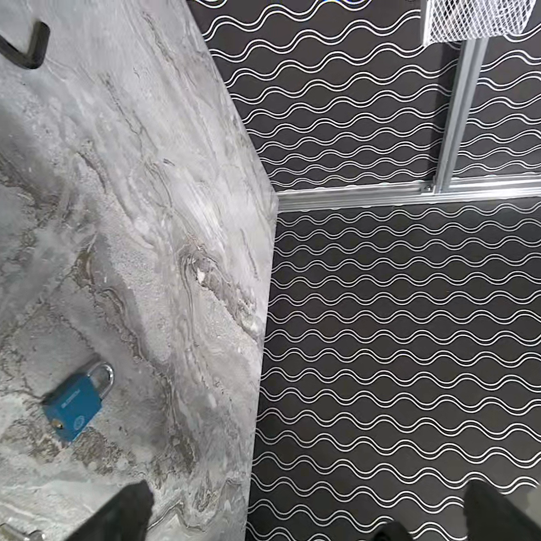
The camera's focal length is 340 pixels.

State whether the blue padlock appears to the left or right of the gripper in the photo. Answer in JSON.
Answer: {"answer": "left"}
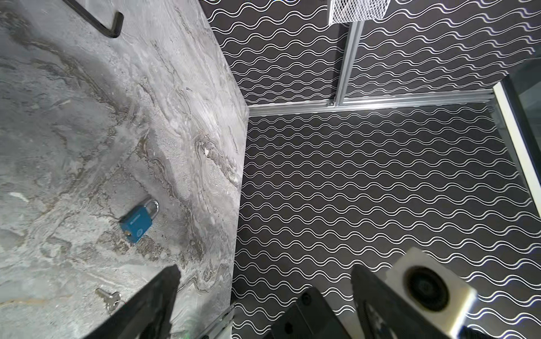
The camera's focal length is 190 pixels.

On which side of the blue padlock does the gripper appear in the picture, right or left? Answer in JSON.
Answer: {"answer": "right"}
